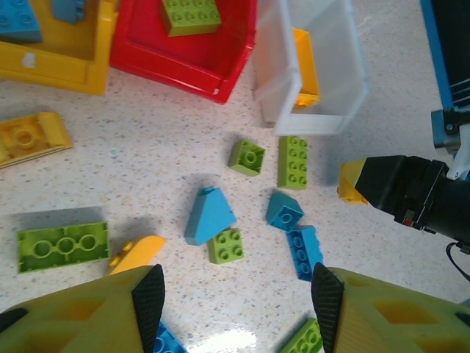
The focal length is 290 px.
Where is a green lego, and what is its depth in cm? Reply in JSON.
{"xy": [45, 249], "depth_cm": 22.0}
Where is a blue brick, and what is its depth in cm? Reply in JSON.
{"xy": [211, 217], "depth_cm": 27.7}
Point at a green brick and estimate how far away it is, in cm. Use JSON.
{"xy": [185, 18], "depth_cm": 31.1}
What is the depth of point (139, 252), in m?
0.241
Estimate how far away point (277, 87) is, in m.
0.322
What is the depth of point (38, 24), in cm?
24.2
